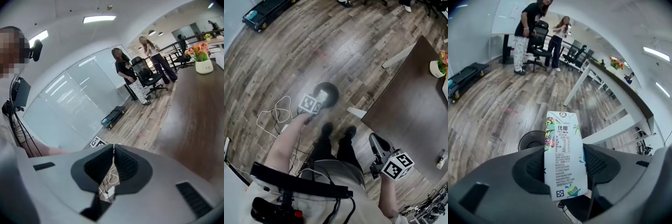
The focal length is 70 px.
| lens-to-carton at pixel (564, 153) distance | 7 centimeters. |
| 3D distance between the spot at (555, 68) and the carton at pixel (564, 153) | 233 centimeters. |
| shallower of the spot at (622, 84) and the spot at (555, 68) | The spot at (622, 84). |
| the spot at (612, 104) camera range | 226 centimeters. |
